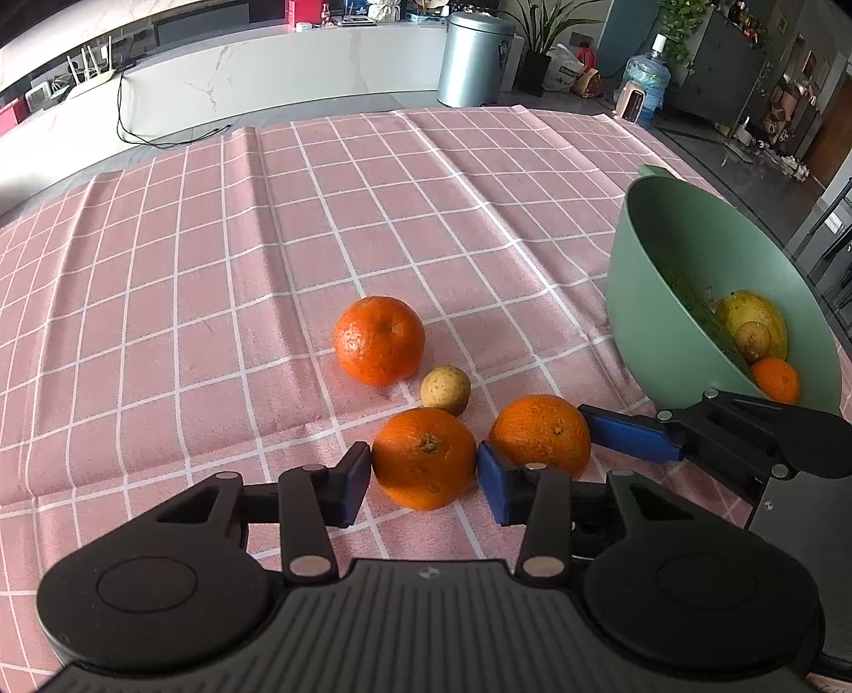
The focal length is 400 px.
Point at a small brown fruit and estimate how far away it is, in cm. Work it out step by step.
Position in the image: (445, 388)
Edges: (423, 381), (469, 395)
Size in pixels = sqrt((469 - 423)^2 + (395 - 381)^2) = 48 px
Real size: about 2.2 cm
Depth = focal length * real size / size in pixels = 400 * 2.2 / 48 = 18.3 cm
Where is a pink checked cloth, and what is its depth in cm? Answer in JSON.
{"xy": [175, 297], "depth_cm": 21.0}
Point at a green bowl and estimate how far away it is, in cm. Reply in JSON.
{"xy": [672, 222], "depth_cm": 24.8}
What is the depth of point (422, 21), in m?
1.20
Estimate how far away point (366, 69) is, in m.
1.23
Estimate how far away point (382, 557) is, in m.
0.15
